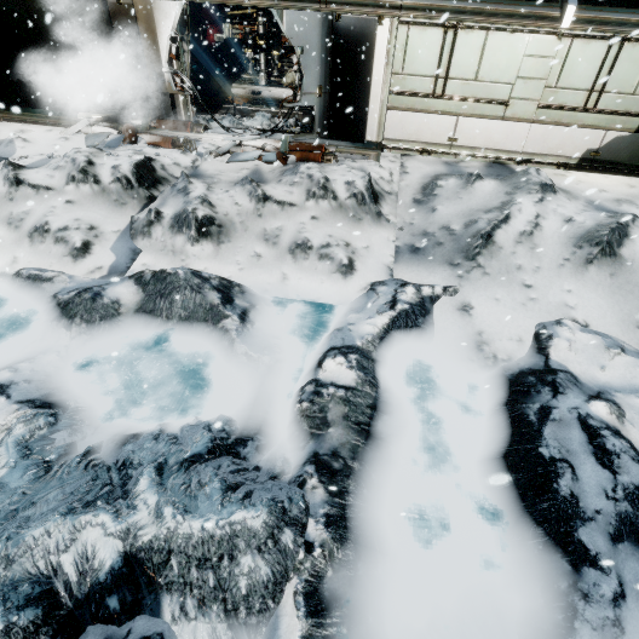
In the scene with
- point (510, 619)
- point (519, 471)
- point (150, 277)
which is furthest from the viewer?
point (150, 277)

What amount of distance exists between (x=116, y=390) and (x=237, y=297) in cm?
229

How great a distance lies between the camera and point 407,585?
12.3ft

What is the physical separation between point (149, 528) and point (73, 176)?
7.41m

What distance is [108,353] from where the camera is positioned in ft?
19.5

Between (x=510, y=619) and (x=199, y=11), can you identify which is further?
(x=199, y=11)

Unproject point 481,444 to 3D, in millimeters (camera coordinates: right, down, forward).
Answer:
(2059, 1592, 4879)

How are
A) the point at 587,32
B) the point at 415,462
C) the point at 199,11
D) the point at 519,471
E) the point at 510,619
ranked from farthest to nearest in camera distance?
the point at 199,11
the point at 587,32
the point at 415,462
the point at 519,471
the point at 510,619

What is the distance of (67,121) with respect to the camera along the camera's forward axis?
10765mm

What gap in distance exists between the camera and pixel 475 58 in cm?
886

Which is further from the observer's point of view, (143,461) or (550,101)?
(550,101)

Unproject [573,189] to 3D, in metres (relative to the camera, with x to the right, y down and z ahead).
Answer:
(6.05, -3.10, 9.02)

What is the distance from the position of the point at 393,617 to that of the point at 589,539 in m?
2.06

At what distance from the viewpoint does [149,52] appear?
9761mm

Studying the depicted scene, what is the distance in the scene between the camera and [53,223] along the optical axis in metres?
7.43

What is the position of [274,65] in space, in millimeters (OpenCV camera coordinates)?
(-1815, -10241, 15605)

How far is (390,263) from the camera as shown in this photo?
755 centimetres

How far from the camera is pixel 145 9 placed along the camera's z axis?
9.14 meters

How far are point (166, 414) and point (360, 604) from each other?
126 inches

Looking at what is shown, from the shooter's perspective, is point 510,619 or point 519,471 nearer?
point 510,619

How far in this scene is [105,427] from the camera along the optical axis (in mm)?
4825

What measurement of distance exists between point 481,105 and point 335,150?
3736mm

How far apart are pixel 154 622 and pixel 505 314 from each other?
20.2ft
